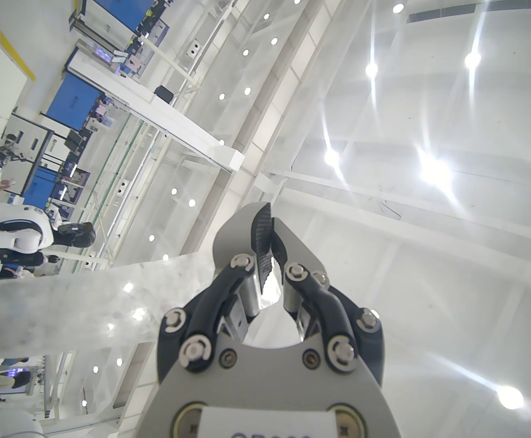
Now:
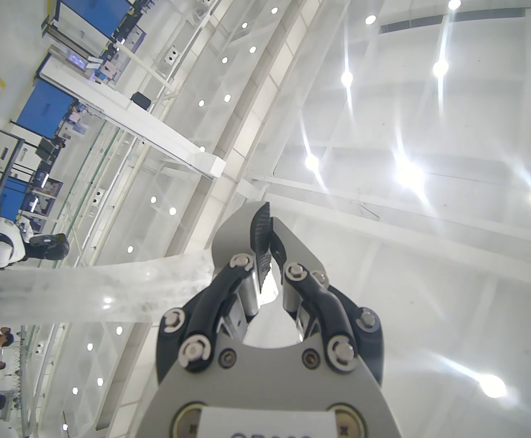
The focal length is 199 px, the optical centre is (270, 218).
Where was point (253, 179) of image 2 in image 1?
[271, 173]
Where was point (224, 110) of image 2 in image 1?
[244, 104]
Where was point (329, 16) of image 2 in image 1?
[354, 6]
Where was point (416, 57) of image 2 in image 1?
[446, 48]
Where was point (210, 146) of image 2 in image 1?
[230, 139]
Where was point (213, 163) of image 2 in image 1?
[232, 156]
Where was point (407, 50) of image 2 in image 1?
[436, 41]
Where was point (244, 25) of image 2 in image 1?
[265, 16]
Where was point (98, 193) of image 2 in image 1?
[122, 184]
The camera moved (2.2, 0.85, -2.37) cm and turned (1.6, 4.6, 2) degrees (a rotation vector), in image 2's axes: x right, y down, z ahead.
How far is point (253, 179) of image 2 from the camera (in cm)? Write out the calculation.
Match in image 1: (271, 173)
Lens distortion: small
With the camera's turn undone = (271, 173) rotated by (-1.6, -4.6, -2) degrees = (254, 179)
Disparity in x = 254 - 253 = 1 px, too small to triangulate
Depth by eye: about 862.5 cm
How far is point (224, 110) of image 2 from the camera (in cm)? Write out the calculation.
Match in image 1: (244, 104)
Lens distortion: small
With the camera's turn undone = (244, 104) rotated by (-1.6, -4.6, -2) degrees = (224, 111)
Disparity in y = 111 - 110 = 1 px, too small to triangulate
Depth by eye: about 823.5 cm
